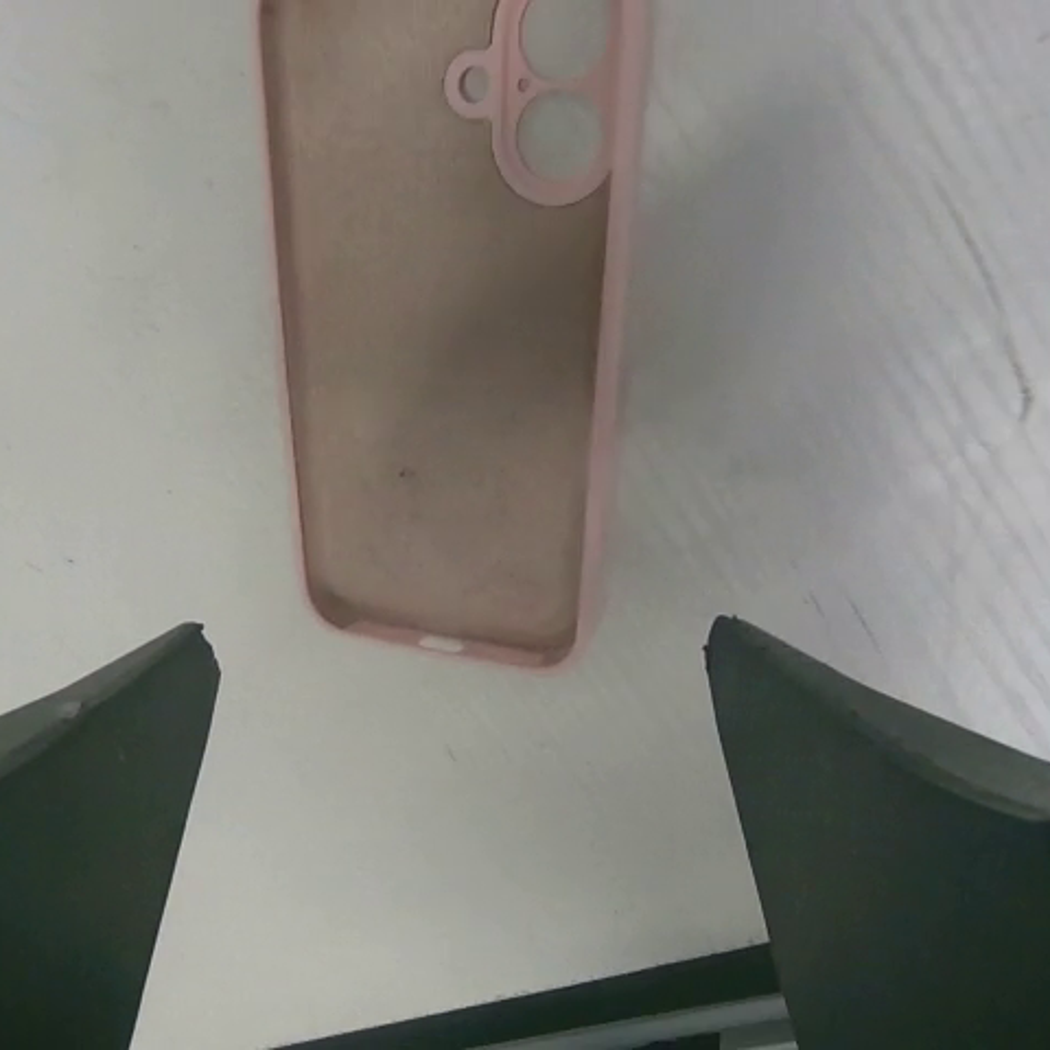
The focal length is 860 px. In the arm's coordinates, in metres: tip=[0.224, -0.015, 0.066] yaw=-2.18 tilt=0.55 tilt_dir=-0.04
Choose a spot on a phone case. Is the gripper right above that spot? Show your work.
Phone case: at (453, 278)
Going straight down, the gripper lands at: (537, 520)
Error right in the picture ≈ -0.019 m
Error up in the picture ≈ 0.052 m
Picture right, in the arm's axes = (cos(yaw), sin(yaw)) = (cos(-2.18), sin(-2.18)) = (-0.572, -0.820)
Picture up, in the arm's axes = (-sin(yaw), cos(yaw)) = (0.820, -0.572)
Move = error right × picture right + error up × picture up = -0.019 × (-0.572, -0.820) + 0.052 × (0.820, -0.572) = (0.054, -0.014) m
Target = tip + move = (0.224, -0.015) + (0.054, -0.014) = (0.278, -0.029) m
Distance to move = √(0.054² + (-0.014)²) = 0.056 m
Lined up (within 0.02 m)? 0.056 ≥ 0.02, so no
